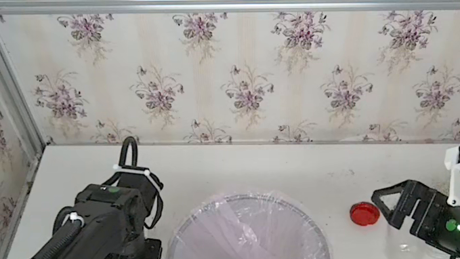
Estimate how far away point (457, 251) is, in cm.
61.4
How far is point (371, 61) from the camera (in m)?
1.117
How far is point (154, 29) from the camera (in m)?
1.043
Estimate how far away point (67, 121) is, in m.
1.214
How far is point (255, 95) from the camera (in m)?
1.180
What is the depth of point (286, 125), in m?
1.248
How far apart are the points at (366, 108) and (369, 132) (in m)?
0.083
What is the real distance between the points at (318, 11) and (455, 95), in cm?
40.7
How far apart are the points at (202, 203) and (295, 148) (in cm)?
55.2
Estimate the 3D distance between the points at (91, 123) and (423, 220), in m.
0.882
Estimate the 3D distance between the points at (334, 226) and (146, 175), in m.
0.476
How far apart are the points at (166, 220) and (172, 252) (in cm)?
5.7
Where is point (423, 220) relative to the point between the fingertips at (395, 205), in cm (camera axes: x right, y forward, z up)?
0.5, -10.8, -1.7
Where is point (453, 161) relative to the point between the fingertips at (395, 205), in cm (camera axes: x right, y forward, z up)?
5.7, -7.4, 6.0
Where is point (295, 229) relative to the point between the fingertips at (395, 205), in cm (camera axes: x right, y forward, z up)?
-14.8, 3.6, -3.9
